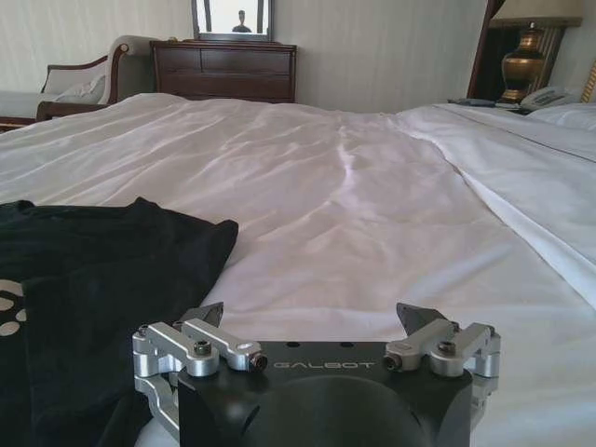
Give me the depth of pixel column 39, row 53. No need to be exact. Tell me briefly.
Pixel column 39, row 53 has a depth from the camera of 334 cm.
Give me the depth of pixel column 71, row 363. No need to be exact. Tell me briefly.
Pixel column 71, row 363 has a depth from the camera of 27 cm.
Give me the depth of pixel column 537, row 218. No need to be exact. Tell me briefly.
Pixel column 537, row 218 has a depth from the camera of 49 cm.
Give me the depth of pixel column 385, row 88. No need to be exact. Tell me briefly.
Pixel column 385, row 88 has a depth from the camera of 333 cm.
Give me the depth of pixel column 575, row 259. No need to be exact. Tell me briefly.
Pixel column 575, row 259 has a depth from the camera of 39 cm.
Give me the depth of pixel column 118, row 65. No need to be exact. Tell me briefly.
Pixel column 118, row 65 has a depth from the camera of 270 cm.
